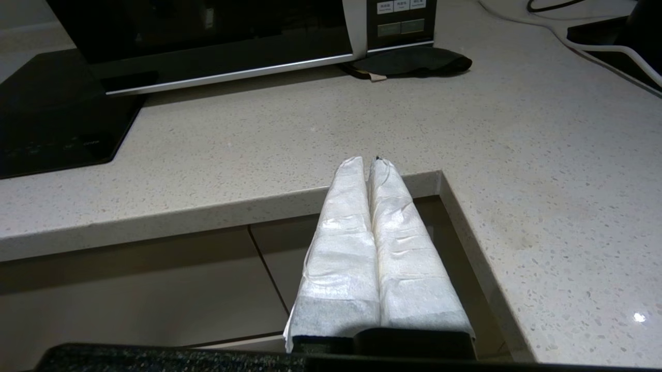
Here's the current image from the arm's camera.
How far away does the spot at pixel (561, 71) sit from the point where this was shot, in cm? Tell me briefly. 42.3 cm from the camera.
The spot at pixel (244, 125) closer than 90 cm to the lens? yes
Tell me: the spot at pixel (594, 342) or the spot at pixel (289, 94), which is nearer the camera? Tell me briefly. The spot at pixel (594, 342), I think.
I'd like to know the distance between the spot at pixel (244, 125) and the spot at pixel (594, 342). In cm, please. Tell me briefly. Best guess: 40.0 cm.
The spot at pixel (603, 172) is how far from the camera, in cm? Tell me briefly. Around 31.2 cm.
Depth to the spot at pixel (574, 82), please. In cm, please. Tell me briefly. 40.4 cm or so.
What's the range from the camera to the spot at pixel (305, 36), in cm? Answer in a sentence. Its depth is about 44.2 cm.
